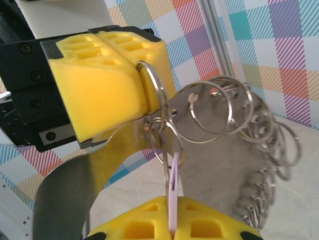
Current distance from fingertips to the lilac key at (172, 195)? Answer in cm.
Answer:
My estimate: 2.3 centimeters.
